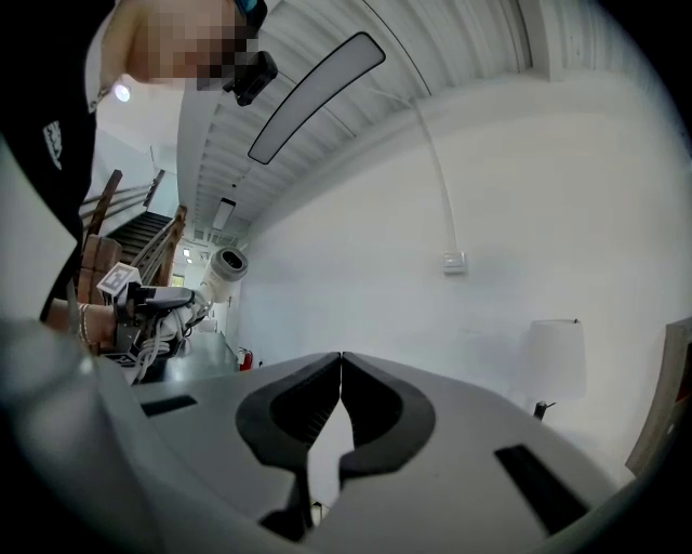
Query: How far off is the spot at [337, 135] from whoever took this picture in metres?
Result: 1.39 metres
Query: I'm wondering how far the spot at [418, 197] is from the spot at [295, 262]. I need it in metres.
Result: 1.25 metres
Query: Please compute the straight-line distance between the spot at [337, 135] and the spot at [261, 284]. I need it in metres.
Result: 2.19 metres
